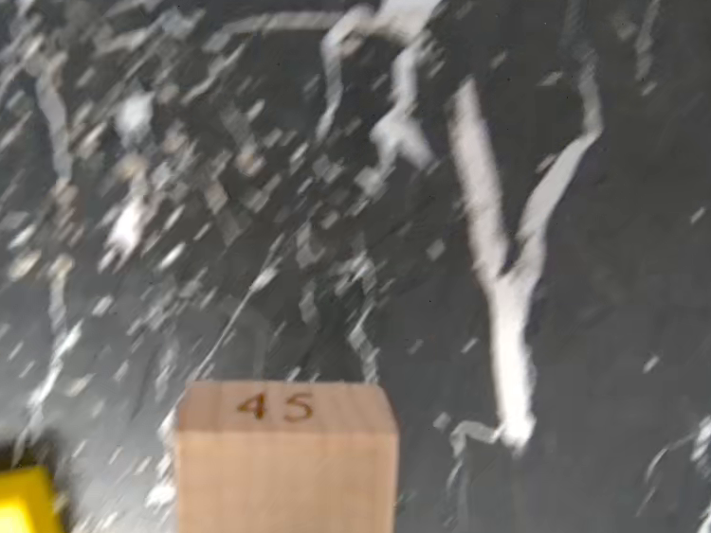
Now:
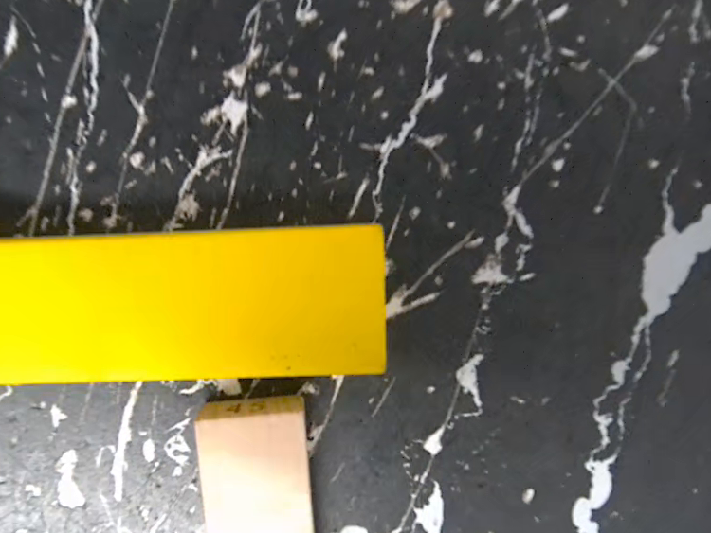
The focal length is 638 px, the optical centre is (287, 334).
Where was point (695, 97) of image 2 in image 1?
[318, 312]
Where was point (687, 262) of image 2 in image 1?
hidden
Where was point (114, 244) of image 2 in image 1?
out of view
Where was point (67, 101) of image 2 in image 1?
out of view
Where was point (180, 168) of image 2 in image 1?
out of view
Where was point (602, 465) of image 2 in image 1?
out of view
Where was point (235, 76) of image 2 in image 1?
out of view
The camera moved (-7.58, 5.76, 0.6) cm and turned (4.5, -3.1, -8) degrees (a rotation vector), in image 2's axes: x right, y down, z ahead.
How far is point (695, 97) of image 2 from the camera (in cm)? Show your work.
Match in image 1: (318, 312)
Lens distortion: small, but non-square pixels can throw off triangulation
Depth ≈ 14.1 cm
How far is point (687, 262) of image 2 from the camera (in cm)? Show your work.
Match in image 1: hidden, so can't triangulate
Depth ≈ 14.7 cm
